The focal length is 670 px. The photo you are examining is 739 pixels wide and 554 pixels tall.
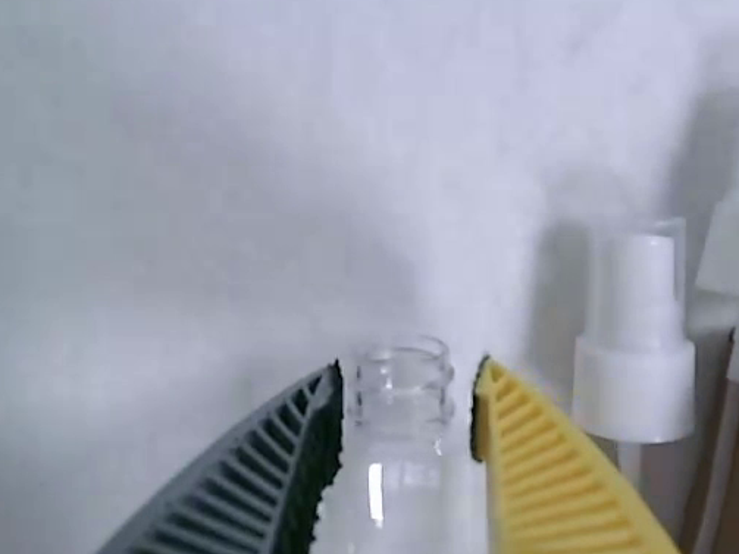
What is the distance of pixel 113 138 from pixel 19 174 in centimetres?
1.9

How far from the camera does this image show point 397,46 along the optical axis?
0.399 feet

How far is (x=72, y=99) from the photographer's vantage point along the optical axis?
0.123 meters

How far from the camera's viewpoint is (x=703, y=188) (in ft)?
0.425

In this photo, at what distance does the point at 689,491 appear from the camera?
0.502 feet

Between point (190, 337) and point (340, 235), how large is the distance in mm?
37

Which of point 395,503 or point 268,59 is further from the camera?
point 395,503

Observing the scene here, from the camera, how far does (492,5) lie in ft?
0.397

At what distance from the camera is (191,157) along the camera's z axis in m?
0.126

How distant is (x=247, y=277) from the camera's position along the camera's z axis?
0.436 ft

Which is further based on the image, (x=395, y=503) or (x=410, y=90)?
(x=395, y=503)

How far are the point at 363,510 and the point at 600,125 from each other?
0.319 feet

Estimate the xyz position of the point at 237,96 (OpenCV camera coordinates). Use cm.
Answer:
(-2.4, -3.3, 12.3)

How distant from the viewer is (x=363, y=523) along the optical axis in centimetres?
15.4

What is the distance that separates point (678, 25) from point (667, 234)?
39 millimetres

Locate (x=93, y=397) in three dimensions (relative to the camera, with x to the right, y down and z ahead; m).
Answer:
(-0.058, 0.025, 0.141)
